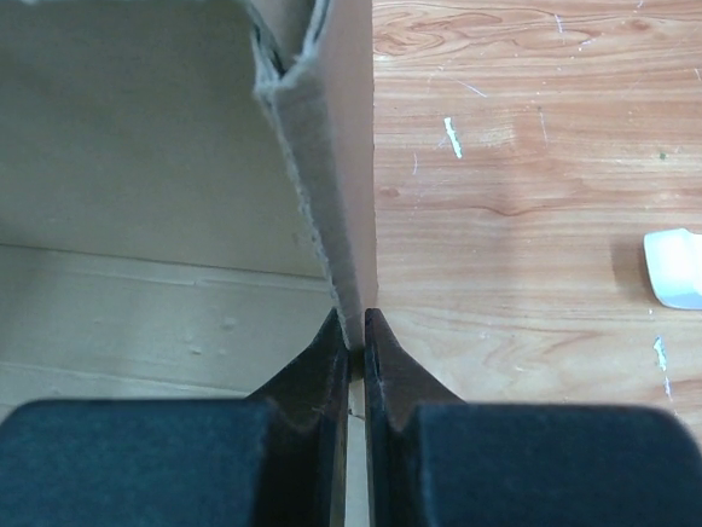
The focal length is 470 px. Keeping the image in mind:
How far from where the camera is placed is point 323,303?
21.7 centimetres

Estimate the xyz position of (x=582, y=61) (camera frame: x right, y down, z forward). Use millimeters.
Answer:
(132, -115, 260)

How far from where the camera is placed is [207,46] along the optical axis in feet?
0.33

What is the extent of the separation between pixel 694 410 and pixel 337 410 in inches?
7.53

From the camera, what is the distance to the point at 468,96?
258 mm

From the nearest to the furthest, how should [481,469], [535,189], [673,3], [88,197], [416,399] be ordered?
[481,469], [416,399], [88,197], [535,189], [673,3]

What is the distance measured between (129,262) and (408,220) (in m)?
0.14

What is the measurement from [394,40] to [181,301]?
191 mm

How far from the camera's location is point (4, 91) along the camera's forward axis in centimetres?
12.0

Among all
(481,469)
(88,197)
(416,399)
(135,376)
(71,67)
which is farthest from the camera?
(135,376)

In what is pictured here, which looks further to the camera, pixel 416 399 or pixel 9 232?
pixel 9 232

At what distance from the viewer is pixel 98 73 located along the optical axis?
0.11m

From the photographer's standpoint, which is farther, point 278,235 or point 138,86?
point 278,235

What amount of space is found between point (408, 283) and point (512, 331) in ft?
0.17

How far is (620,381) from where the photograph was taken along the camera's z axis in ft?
0.66

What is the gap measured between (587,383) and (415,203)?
114mm

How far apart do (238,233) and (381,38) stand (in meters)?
0.17

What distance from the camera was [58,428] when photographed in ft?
0.11

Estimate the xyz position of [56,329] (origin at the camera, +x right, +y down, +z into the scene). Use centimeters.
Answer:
(-13.8, 3.1, 22.1)

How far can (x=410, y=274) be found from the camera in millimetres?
224

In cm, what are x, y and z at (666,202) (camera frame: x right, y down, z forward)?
(15.7, -3.0, 22.7)

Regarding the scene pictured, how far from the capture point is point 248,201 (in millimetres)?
161
